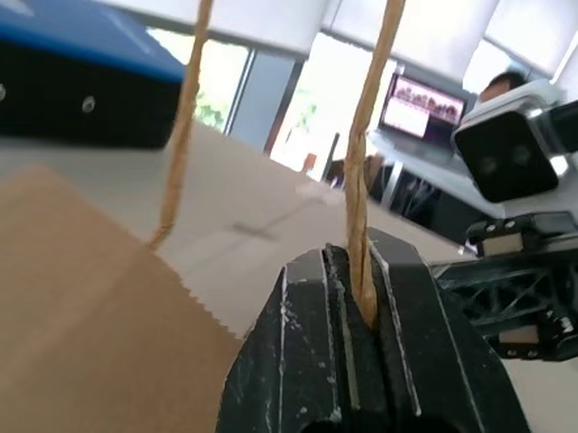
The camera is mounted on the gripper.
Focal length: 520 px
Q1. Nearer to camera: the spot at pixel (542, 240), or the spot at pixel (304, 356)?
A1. spot at pixel (304, 356)

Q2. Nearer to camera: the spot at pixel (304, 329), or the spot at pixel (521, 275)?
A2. spot at pixel (304, 329)

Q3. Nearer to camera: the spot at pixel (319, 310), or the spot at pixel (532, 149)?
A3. spot at pixel (319, 310)

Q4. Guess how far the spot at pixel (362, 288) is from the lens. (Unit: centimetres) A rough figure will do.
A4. 7

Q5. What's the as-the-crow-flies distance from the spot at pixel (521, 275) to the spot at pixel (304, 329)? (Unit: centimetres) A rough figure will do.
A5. 16

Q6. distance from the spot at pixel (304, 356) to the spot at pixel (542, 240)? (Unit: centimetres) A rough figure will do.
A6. 17

